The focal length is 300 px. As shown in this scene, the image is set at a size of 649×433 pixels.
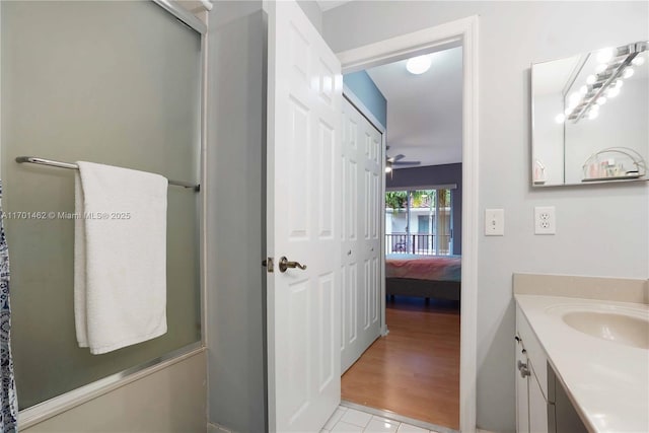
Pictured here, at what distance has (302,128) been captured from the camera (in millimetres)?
1410

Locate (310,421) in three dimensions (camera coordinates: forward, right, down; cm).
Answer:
(148, -7, 101)

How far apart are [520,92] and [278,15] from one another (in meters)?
1.18

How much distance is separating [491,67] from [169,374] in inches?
83.7

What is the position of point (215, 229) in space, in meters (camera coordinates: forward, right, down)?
(1.58, -0.57, 0.07)

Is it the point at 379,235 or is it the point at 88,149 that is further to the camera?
the point at 379,235

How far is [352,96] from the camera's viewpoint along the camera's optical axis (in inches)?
92.0

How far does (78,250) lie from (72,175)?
0.27 m

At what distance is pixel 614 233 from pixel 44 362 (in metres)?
2.25

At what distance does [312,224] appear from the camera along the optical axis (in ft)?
4.86

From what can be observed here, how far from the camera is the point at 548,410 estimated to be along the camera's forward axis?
2.57 feet

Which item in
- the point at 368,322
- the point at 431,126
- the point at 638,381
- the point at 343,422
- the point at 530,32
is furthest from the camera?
the point at 431,126

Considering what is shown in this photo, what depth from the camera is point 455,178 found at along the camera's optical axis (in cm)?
699

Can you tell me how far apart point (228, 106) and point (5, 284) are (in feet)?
3.66

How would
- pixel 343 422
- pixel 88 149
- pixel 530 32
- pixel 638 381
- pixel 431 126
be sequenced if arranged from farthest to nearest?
pixel 431 126
pixel 343 422
pixel 530 32
pixel 88 149
pixel 638 381

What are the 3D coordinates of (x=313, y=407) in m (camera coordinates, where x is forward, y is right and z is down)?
(1.51, -0.05, 0.96)

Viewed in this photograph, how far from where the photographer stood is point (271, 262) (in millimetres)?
1211

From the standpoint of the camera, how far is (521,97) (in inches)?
56.9

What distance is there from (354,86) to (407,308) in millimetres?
3027

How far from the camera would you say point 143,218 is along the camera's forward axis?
47.8 inches

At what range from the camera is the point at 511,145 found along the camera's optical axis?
1.47m

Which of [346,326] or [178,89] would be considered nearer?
[178,89]

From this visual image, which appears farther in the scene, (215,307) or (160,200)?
(215,307)
